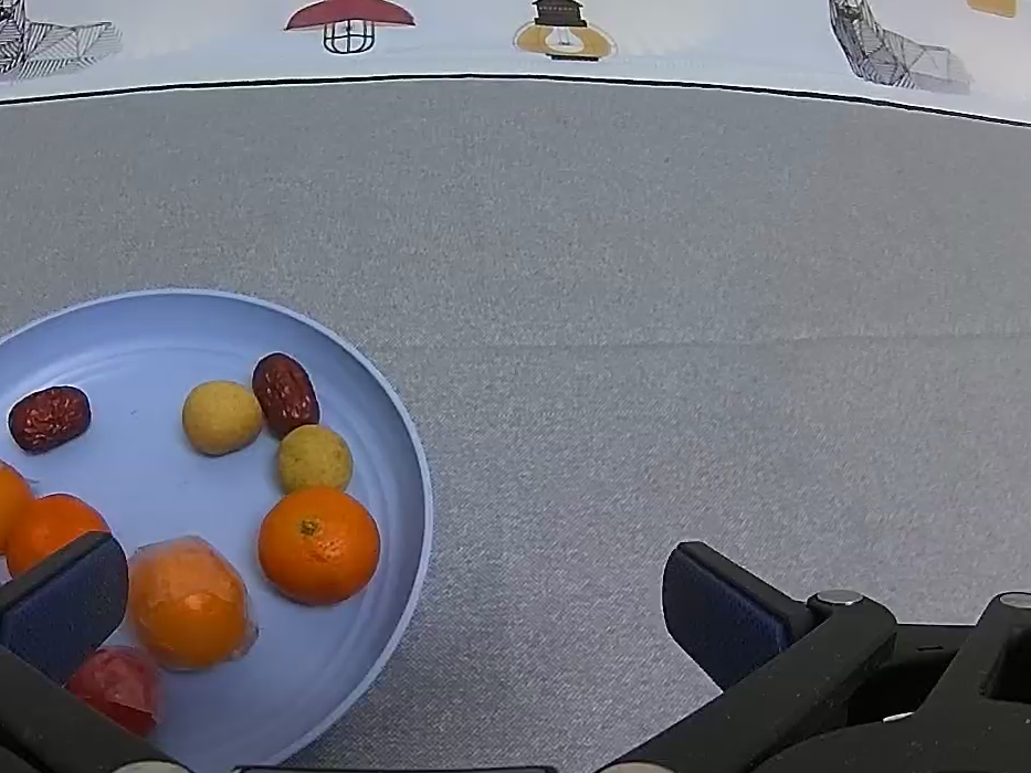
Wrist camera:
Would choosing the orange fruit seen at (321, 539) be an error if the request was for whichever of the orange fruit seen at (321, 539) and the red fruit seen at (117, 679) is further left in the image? yes
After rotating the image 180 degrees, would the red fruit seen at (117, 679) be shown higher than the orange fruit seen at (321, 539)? yes
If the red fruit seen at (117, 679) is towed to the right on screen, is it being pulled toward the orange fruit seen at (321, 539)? yes
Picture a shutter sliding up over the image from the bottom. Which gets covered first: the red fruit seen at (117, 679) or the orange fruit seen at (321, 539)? the red fruit
